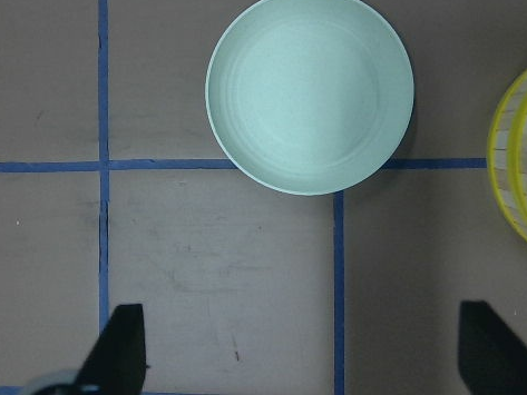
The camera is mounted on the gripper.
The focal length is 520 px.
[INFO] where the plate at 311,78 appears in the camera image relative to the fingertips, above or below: above
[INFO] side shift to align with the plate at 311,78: 41mm to the right
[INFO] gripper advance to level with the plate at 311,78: 370mm
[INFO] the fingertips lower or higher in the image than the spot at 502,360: higher
